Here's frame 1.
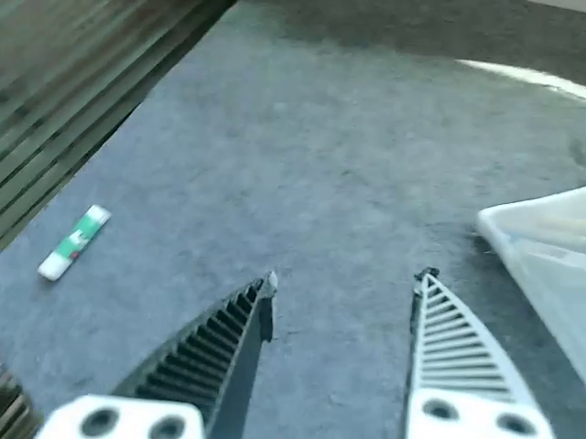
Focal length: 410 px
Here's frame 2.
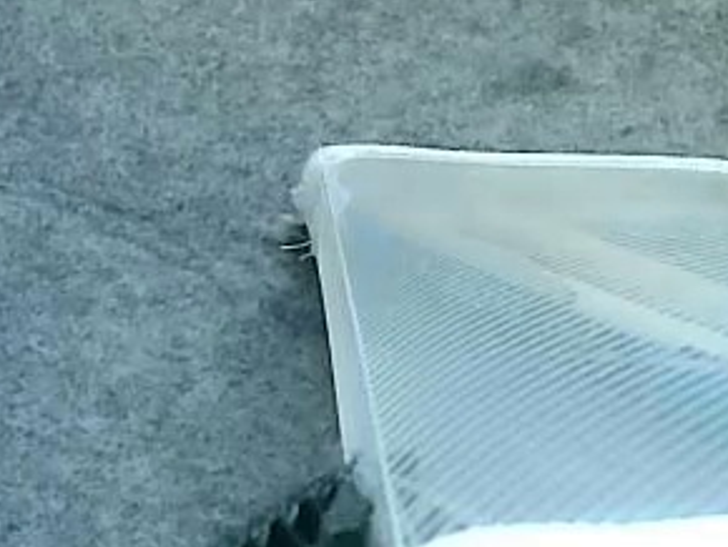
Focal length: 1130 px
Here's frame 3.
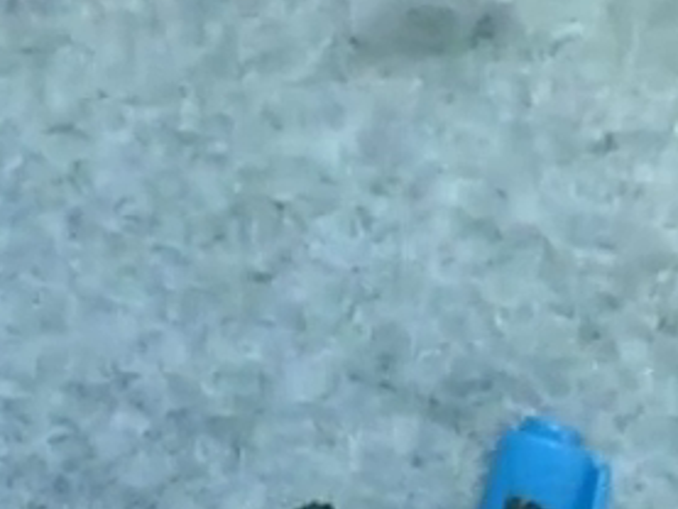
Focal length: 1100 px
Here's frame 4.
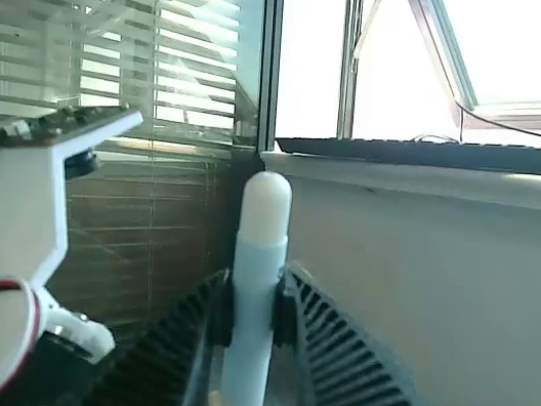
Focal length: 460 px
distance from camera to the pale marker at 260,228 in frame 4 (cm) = 11
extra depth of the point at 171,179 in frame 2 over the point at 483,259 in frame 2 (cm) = 4
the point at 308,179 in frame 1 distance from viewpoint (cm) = 39
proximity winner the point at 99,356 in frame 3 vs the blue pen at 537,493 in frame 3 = blue pen at 537,493 in frame 3
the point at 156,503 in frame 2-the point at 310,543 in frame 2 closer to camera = point at 310,543 in frame 2
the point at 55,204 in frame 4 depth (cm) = 13
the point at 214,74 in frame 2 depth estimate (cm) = 31
